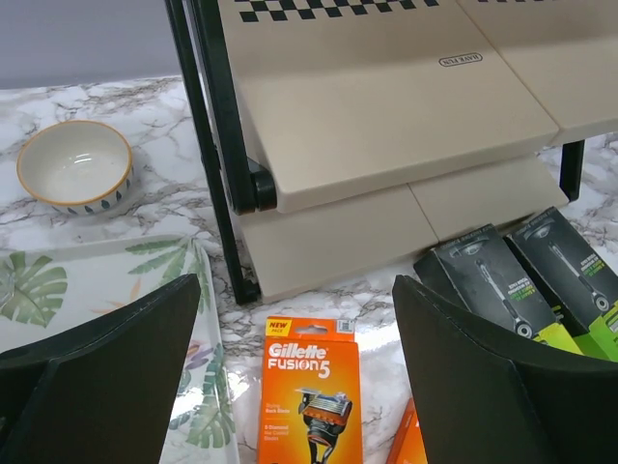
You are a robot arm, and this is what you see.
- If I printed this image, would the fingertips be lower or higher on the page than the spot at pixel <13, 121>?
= lower
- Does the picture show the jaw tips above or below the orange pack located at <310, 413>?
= above
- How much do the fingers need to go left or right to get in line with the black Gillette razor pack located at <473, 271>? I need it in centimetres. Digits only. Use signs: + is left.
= -19.2
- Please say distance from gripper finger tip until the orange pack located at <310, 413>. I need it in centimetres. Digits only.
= 26.5
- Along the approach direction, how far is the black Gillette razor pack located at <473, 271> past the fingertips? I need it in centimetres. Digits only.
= 16.5
